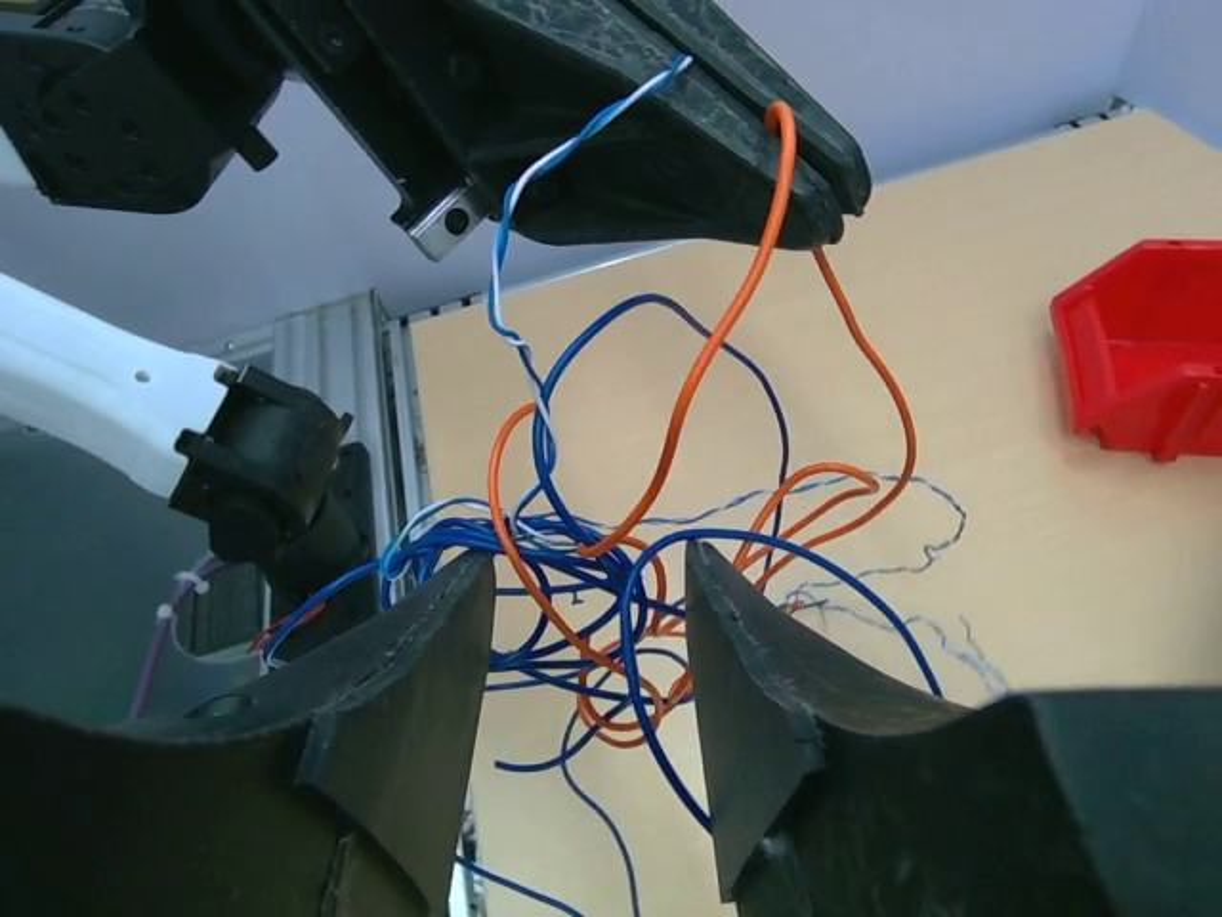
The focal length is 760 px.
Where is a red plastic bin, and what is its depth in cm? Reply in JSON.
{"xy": [1138, 323], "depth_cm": 50.0}
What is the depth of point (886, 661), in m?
0.407
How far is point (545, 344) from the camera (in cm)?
61.6
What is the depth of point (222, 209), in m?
0.608
